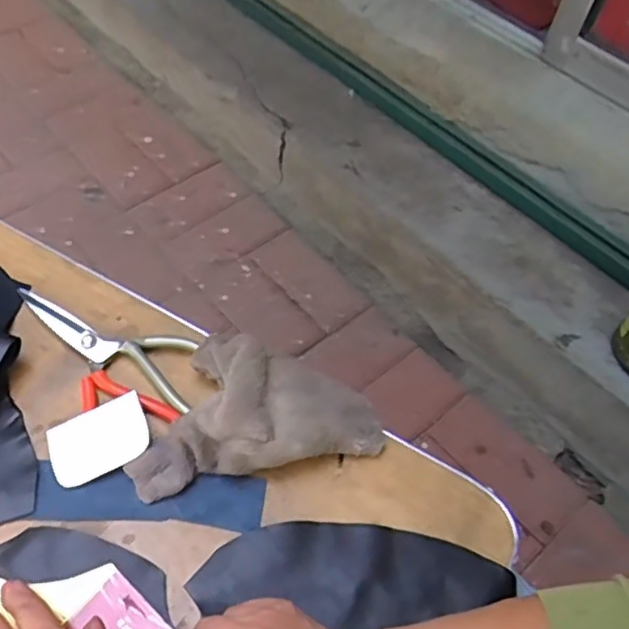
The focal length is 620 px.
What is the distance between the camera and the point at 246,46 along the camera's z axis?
58.39 inches

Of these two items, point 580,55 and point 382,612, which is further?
point 580,55

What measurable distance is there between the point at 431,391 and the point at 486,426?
116mm

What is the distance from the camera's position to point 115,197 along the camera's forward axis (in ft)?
4.57

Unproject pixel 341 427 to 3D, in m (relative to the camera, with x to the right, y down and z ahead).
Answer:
(0.020, 0.084, 0.461)

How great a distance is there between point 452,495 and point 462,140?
101.6 cm

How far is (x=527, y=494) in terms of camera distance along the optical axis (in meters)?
1.00

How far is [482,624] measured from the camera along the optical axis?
355 millimetres

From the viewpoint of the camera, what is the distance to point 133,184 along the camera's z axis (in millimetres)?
1405

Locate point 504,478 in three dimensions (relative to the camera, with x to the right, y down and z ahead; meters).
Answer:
(0.309, 0.267, 1.016)

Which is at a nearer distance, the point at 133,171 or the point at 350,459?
the point at 350,459

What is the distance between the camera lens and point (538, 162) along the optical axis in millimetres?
1189

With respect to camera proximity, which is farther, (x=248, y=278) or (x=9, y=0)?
(x=9, y=0)

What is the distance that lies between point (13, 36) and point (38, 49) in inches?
2.99

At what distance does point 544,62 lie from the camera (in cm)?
121.1

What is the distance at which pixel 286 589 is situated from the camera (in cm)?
40.8

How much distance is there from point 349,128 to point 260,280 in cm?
41.7

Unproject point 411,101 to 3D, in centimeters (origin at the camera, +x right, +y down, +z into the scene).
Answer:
(22.1, -48.4, 140.2)

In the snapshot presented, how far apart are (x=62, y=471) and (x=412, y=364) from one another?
2.597 ft

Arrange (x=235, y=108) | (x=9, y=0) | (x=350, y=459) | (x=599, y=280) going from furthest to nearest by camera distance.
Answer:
(x=9, y=0) → (x=235, y=108) → (x=599, y=280) → (x=350, y=459)

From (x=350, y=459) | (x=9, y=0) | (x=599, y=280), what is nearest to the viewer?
(x=350, y=459)

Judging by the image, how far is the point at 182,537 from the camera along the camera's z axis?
0.43m

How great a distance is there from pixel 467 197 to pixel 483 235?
12.9cm
